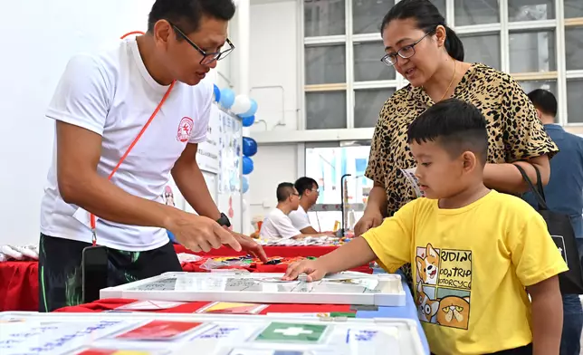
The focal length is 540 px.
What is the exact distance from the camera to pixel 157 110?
1167 mm

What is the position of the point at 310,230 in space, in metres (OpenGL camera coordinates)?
(0.18, -0.50, -5.06)

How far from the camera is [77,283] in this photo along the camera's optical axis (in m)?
1.04

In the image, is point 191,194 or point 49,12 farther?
point 49,12

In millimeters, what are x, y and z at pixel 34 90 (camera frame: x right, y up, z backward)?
(-1289, 439, -2719)

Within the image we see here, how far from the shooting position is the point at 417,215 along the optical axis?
1.11m

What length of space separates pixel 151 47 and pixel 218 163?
4145 millimetres

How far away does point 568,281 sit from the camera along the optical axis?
1117 millimetres

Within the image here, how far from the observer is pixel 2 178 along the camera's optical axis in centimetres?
250

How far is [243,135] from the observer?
6449 mm

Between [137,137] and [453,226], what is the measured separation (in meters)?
0.65

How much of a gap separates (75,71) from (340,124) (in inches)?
254

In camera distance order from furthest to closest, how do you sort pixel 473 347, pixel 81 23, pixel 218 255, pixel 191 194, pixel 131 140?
pixel 81 23 → pixel 218 255 → pixel 191 194 → pixel 131 140 → pixel 473 347

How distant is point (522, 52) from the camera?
23.0 feet

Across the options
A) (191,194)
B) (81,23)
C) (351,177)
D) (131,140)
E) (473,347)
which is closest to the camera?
(473,347)

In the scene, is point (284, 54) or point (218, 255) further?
point (284, 54)

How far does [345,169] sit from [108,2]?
4312 mm

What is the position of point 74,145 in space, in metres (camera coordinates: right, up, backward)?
(-0.40, 0.06, -1.00)

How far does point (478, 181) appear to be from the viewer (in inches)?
41.3

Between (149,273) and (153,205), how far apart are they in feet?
0.83

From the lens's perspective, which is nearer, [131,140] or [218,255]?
[131,140]

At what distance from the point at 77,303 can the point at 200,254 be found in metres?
1.57

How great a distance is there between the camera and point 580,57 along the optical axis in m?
6.88
